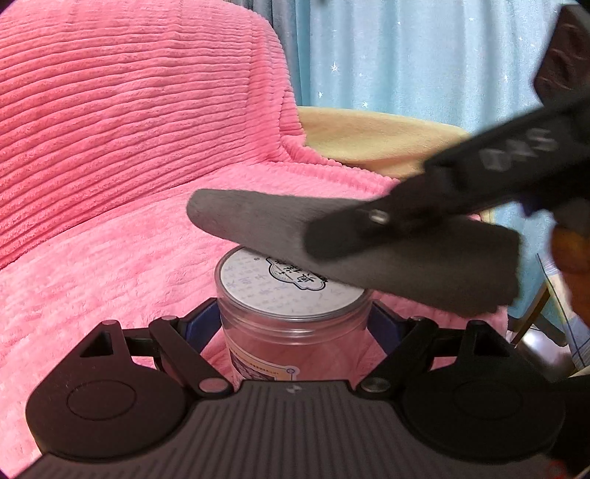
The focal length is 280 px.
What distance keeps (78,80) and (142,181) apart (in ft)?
0.717

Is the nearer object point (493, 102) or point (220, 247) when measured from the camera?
point (220, 247)

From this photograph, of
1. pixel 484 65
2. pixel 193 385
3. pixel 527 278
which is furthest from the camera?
pixel 527 278

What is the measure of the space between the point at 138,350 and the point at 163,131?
451 mm

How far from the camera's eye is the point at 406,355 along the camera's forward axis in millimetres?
73

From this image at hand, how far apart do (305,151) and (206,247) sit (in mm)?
342

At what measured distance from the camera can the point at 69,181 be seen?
0.321 metres

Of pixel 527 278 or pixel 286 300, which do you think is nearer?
pixel 286 300

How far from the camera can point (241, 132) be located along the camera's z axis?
0.561 m

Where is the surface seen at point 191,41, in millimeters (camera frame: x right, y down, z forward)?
(-193, -375, 402)

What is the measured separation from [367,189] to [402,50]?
38.1cm

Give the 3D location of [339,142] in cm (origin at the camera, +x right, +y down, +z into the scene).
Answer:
(9.9, -21.0, 57.2)

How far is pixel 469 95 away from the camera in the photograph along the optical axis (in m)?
0.467

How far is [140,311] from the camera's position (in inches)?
8.73

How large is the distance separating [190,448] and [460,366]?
0.225 ft

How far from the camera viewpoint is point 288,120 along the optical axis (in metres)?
0.579

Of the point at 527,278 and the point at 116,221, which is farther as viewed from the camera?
the point at 527,278

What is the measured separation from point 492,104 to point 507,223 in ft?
0.916

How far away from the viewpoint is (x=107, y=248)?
318 mm

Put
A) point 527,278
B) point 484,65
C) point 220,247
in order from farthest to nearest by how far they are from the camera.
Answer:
point 527,278
point 484,65
point 220,247

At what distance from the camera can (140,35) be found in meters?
0.327

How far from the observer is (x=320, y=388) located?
60 mm

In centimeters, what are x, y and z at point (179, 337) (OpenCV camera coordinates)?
(-3.8, 3.2, 8.3)
